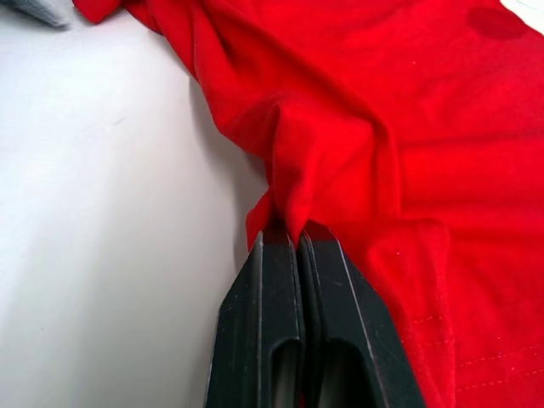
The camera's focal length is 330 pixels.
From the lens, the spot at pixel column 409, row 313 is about 8.7 cm away.
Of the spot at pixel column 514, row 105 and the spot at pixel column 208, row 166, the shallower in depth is the spot at pixel column 208, row 166.
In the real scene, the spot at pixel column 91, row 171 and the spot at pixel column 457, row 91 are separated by 18.1 cm, point to point.
